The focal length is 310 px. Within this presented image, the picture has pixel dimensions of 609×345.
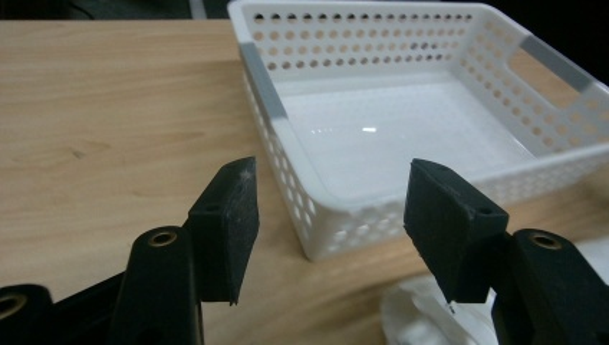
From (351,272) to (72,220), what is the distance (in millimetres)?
187

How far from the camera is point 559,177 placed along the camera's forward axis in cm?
25.0

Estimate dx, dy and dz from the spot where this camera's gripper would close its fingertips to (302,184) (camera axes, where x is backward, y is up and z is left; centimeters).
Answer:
(-3.5, 0.2, 1.1)

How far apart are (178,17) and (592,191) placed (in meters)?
1.712

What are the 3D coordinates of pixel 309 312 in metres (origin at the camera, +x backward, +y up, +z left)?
(-0.190, -0.085, -0.003)

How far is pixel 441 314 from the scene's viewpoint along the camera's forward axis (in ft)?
0.615

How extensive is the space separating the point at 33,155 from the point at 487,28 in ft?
1.460

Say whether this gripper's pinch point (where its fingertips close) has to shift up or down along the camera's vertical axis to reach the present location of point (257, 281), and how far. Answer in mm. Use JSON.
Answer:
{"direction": "down", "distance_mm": 61}

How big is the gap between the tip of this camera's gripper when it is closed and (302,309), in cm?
10.9

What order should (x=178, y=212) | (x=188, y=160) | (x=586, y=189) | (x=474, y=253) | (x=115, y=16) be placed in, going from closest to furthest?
1. (x=474, y=253)
2. (x=178, y=212)
3. (x=188, y=160)
4. (x=586, y=189)
5. (x=115, y=16)

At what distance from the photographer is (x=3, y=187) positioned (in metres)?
0.209

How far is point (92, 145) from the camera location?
0.240m

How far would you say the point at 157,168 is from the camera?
0.237 m

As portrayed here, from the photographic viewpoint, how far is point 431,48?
360mm

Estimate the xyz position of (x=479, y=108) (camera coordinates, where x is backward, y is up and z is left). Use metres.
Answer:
(-0.358, 0.074, -0.201)

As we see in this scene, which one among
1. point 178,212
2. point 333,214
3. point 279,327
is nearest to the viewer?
point 333,214

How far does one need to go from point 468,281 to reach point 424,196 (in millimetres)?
25

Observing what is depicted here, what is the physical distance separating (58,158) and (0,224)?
0.183 ft

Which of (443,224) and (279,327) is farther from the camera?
(279,327)

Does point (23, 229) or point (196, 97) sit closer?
point (23, 229)

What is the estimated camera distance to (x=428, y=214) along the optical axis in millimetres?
89

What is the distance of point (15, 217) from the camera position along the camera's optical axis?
7.79 inches

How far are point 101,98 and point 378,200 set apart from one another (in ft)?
0.852

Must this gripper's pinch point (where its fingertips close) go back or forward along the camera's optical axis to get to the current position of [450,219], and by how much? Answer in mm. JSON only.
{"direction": "back", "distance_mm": 35}

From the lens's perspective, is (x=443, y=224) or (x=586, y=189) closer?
(x=443, y=224)

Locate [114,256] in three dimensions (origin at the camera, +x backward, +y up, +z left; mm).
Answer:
(-192, -52, 118)

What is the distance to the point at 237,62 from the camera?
33.8 centimetres
